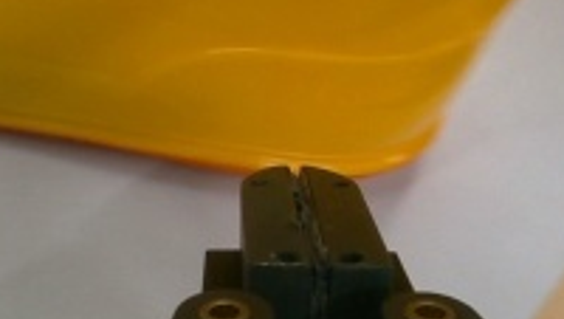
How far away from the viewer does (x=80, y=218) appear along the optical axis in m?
0.140

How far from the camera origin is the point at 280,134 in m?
0.166

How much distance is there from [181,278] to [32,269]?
3.3 cm

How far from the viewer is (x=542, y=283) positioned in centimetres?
16.8

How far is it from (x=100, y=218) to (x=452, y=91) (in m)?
0.112

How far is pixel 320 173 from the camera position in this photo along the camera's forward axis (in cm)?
12.1

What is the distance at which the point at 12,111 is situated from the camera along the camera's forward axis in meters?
0.147

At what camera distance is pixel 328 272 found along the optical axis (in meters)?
0.084

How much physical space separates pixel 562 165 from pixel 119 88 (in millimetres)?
134

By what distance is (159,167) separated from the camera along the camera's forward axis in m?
0.153

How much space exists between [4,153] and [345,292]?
0.098 m

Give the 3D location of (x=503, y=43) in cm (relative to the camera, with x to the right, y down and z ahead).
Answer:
(7.4, -3.8, 21.4)

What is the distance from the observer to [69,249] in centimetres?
13.6

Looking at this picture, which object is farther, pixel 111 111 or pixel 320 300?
pixel 111 111

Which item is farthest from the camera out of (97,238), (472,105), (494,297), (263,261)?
(472,105)

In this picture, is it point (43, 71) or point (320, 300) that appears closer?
point (320, 300)

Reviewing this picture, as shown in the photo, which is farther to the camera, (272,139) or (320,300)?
(272,139)

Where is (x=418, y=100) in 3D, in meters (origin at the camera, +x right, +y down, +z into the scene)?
(0.039, -0.017, 0.182)

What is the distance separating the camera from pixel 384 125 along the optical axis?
0.577 feet

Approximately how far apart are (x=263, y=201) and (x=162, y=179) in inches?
2.17

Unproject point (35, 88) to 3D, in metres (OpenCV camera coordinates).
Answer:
(-0.061, -0.017, 0.152)

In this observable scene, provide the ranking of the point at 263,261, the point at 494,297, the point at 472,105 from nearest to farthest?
the point at 263,261, the point at 494,297, the point at 472,105
